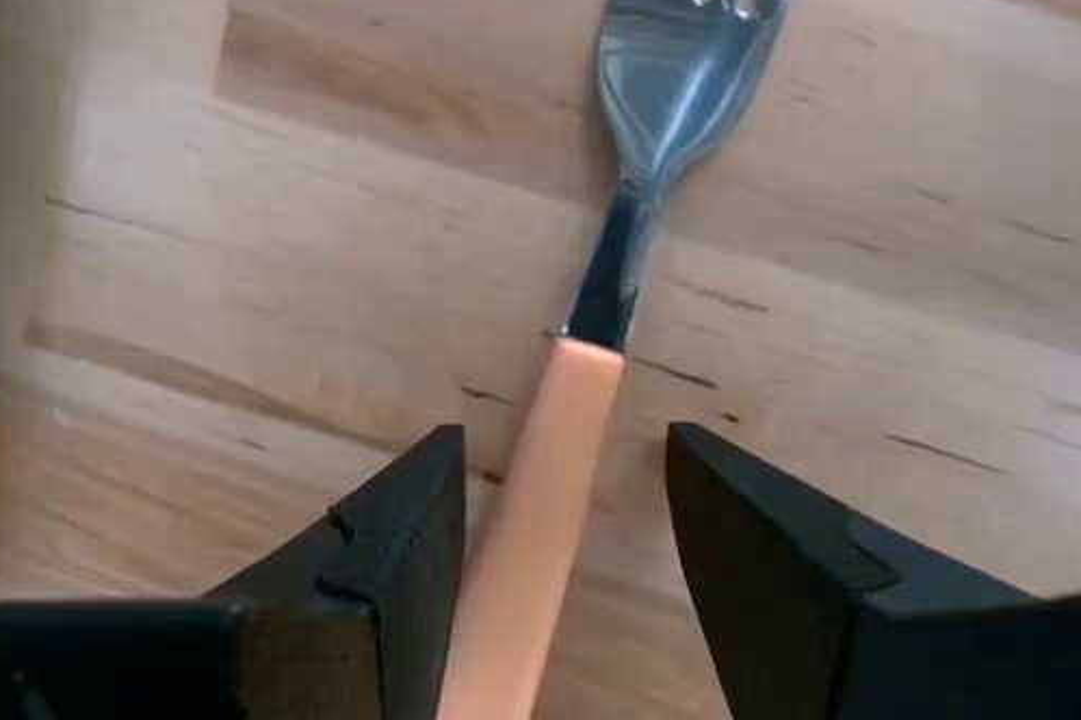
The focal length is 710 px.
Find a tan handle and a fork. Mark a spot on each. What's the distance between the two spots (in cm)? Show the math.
Tan handle: at (518, 569), depth ≈ 10.8 cm
Fork: at (685, 40), depth ≈ 9.6 cm
Offset across the image ≈ 8.0 cm
Depth offset = 10.8 - 9.6 = 1.2 cm
Distance = sqrt(offset across the image^2 + depth offset^2) = sqrt(8.0^2 + 1.2^2) = 8.1 cm
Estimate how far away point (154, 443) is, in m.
0.115
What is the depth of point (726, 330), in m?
0.107
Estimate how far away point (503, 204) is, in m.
0.104
